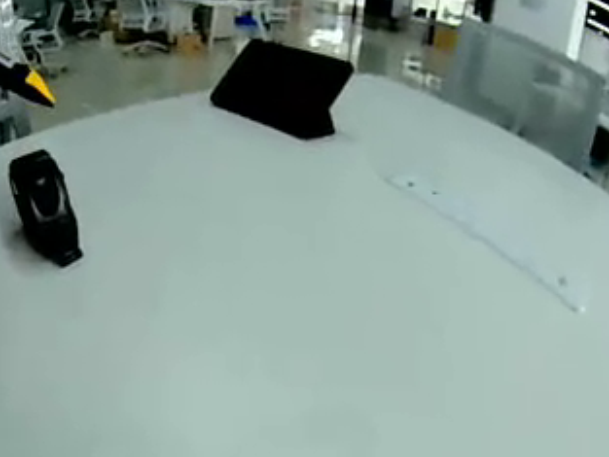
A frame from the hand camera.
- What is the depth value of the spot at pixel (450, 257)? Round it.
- 42 cm
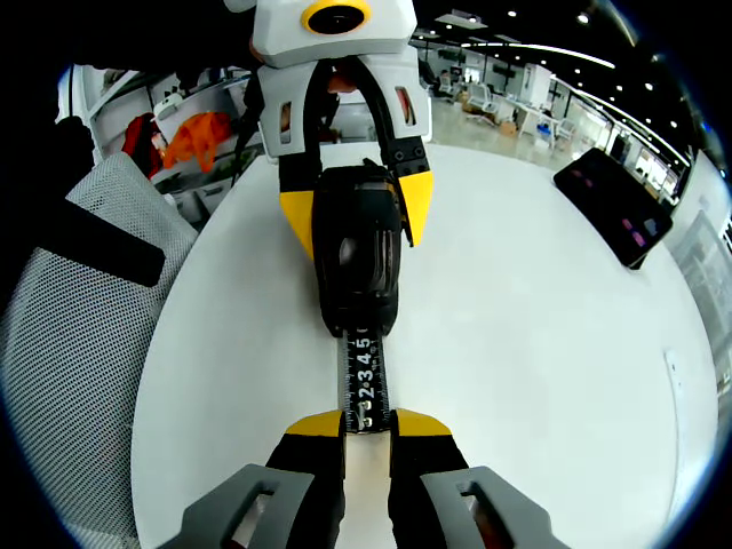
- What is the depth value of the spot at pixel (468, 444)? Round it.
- 12 cm
